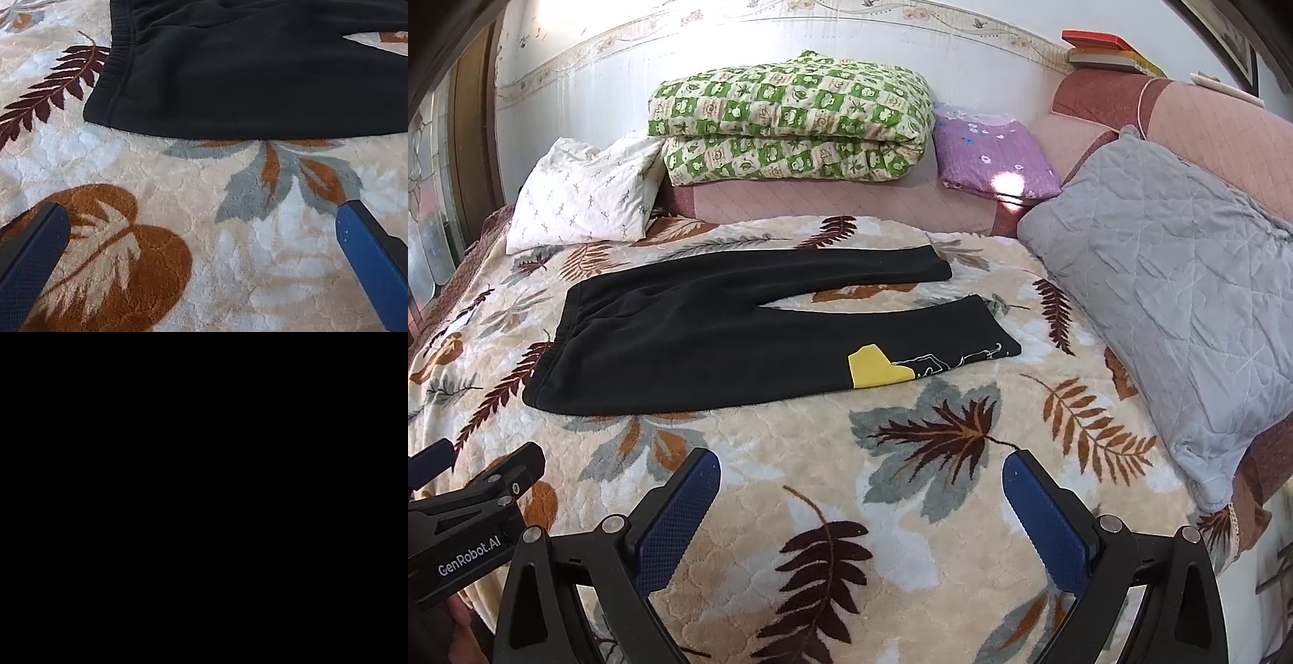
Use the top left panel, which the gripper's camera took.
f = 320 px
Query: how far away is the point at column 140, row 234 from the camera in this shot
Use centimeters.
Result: 19.9 cm
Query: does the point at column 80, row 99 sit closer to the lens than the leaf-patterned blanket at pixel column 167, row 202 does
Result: no
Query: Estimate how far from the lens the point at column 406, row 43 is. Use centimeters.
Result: 34.0 cm
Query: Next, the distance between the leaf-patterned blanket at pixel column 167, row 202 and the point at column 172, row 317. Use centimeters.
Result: 7.9 cm
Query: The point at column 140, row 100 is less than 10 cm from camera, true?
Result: no
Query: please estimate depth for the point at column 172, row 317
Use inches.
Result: 6.8 in
